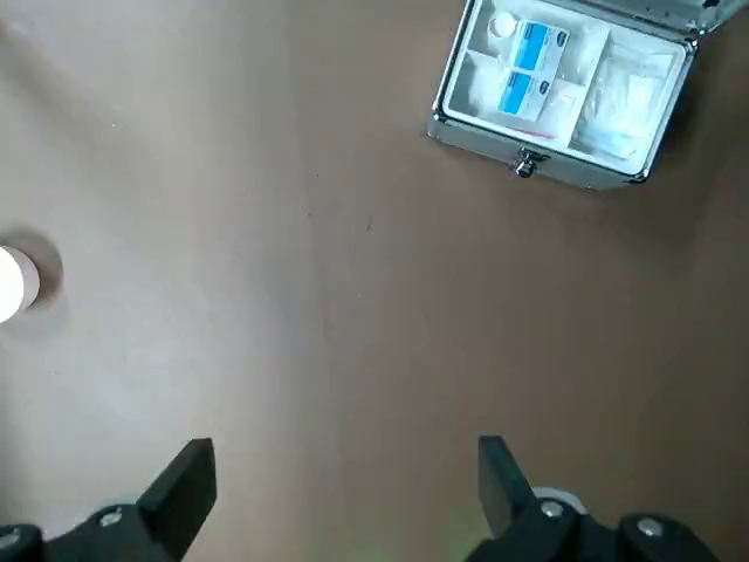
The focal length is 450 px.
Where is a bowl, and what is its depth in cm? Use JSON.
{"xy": [15, 283], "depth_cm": 65.3}
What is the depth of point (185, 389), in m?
0.677
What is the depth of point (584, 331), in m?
0.631
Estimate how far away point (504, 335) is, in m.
0.638
